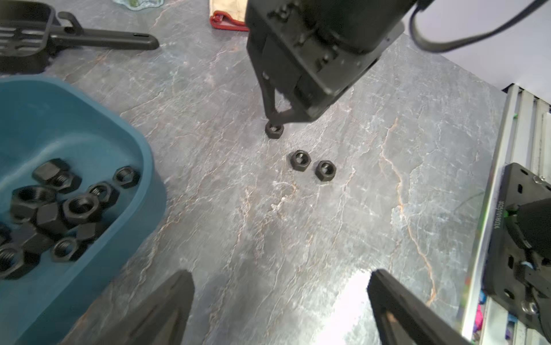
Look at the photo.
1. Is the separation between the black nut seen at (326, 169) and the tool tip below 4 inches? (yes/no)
no
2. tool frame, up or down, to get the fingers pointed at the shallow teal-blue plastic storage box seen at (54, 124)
Move up.
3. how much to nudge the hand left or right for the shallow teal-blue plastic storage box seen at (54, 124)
8.5 inches to the left, more or less.
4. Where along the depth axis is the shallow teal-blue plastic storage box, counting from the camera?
That's 7.4 inches.
